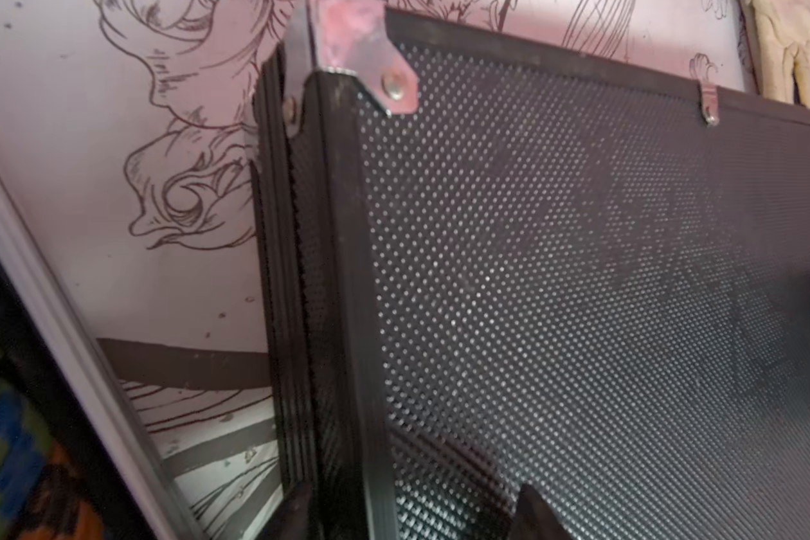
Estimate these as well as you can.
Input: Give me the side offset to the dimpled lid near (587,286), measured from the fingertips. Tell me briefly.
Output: 4.6 cm right, more or less.
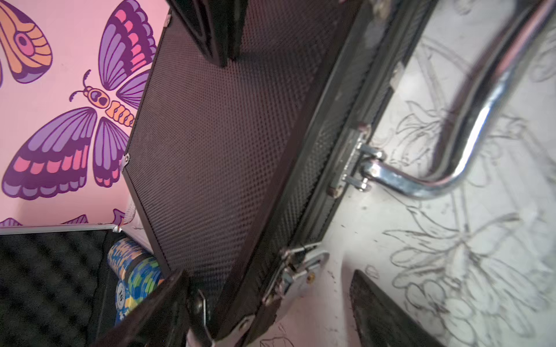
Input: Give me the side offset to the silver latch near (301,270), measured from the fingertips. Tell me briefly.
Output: 1.5 cm right, more or less.
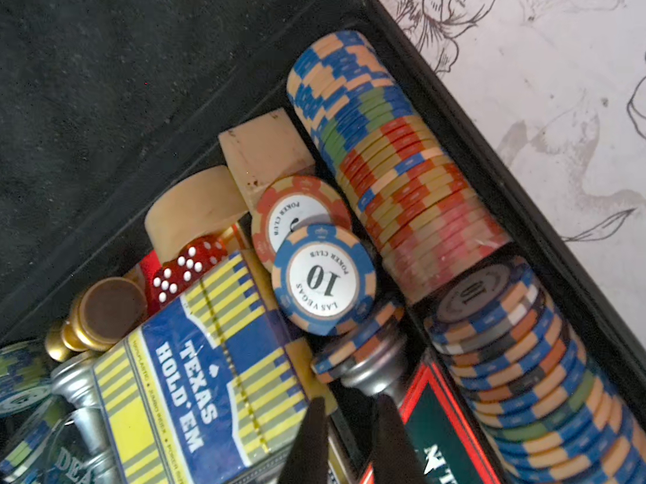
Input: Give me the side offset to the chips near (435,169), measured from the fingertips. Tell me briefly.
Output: 2.7 cm right, more or less.
